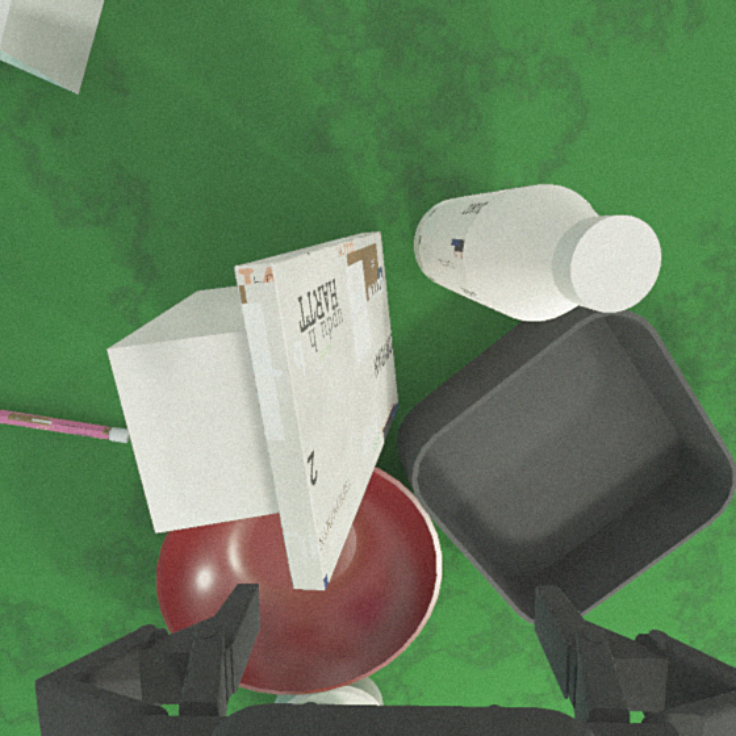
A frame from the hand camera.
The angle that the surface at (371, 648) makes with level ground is 57°.
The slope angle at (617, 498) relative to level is 0°.
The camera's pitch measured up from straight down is 17°.
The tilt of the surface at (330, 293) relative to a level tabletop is 71°.
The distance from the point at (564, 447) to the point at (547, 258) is 23.6 centimeters.
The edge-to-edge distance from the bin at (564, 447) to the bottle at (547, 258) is 4.3 centimeters.
